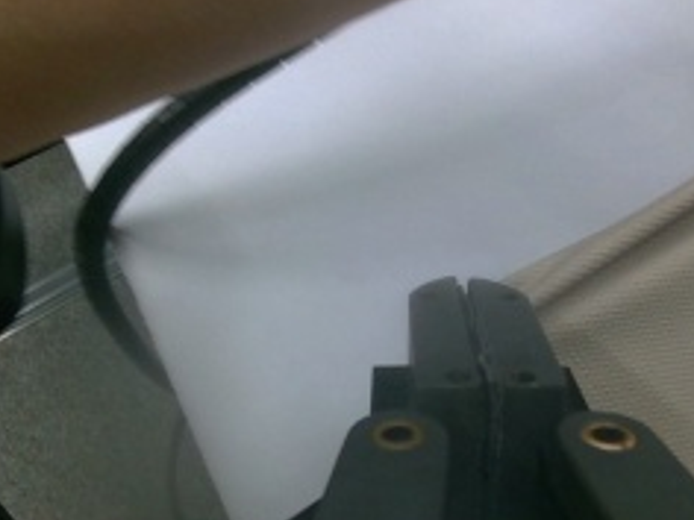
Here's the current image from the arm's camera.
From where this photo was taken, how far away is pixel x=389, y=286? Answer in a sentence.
Measured from the camera, pixel x=389, y=286 is 20.4 cm away.
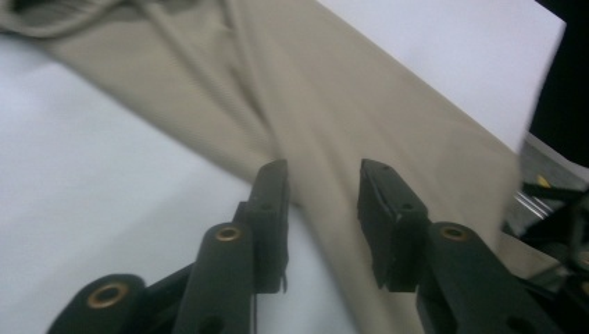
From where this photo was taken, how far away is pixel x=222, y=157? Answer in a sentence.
Measured from the camera, pixel x=222, y=157 is 14.2 cm away.
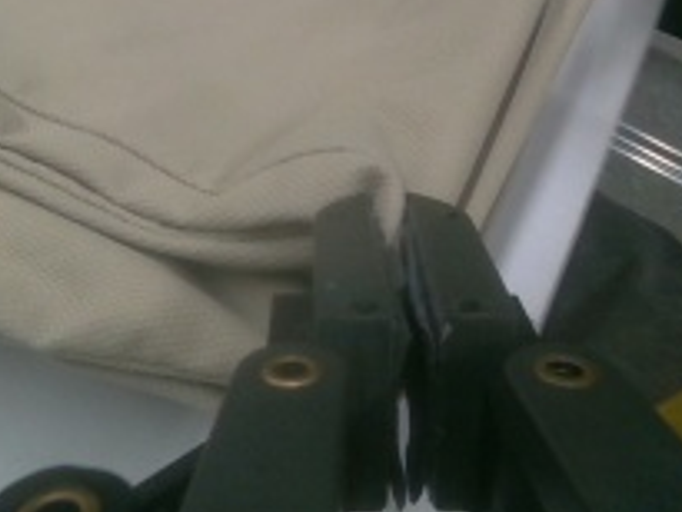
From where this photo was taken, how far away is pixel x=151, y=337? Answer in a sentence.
Measured from the camera, pixel x=151, y=337 is 12.0 cm away.
